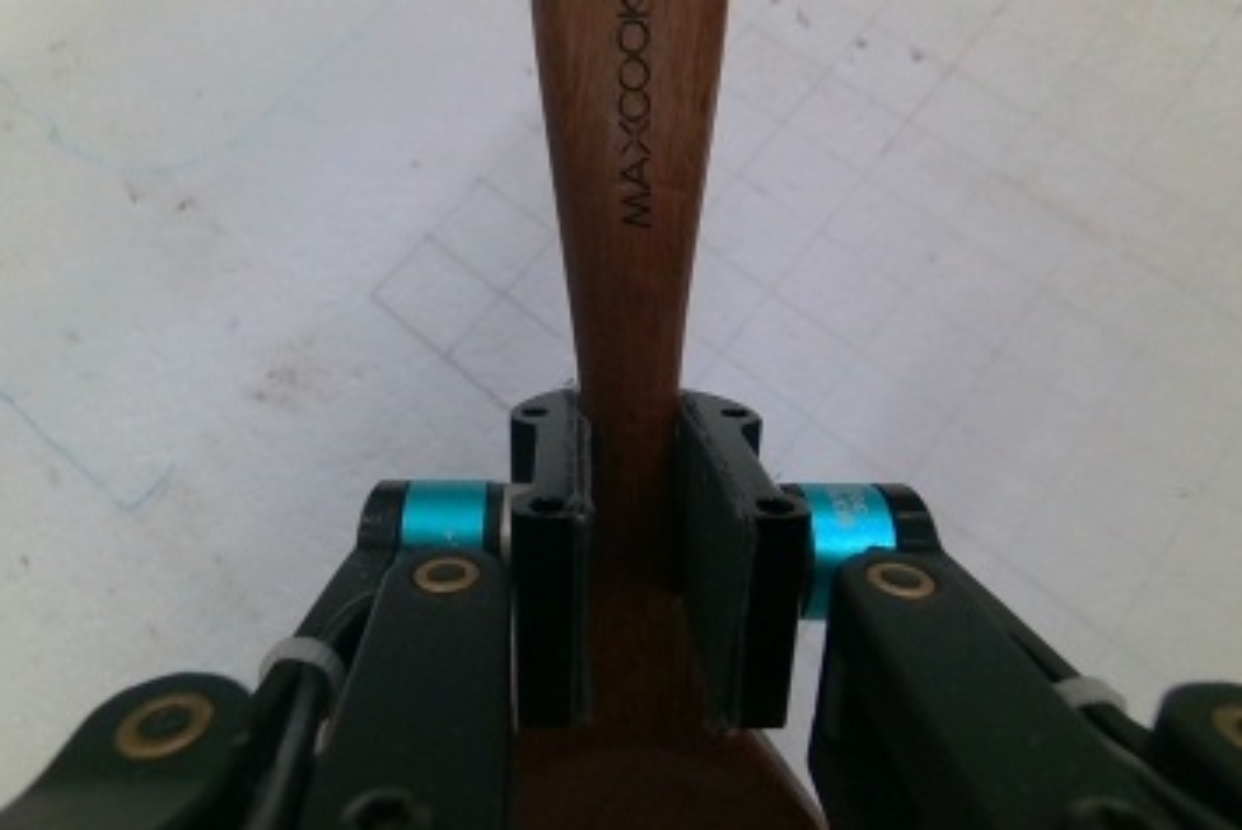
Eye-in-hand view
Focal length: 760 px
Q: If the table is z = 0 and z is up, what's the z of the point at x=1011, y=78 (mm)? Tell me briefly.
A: It's 0mm up.
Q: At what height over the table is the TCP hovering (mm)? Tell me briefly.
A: The tips are 49mm up.
